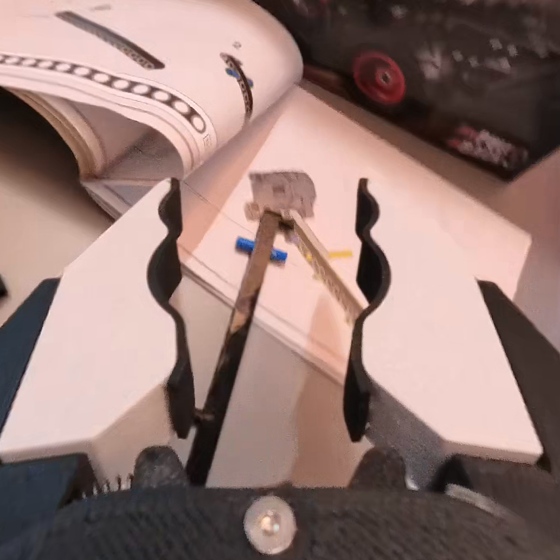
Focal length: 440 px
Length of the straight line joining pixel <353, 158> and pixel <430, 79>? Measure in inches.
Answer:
They're about 2.2 inches apart.
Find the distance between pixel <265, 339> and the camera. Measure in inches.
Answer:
Depth: 7.6 inches.
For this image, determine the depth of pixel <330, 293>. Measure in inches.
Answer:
Roughly 8.0 inches.
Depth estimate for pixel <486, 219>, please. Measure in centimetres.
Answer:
Approximately 24.1 centimetres.
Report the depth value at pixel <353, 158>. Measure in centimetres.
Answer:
I'd say 23.2 centimetres.
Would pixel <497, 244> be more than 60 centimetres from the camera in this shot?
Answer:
no
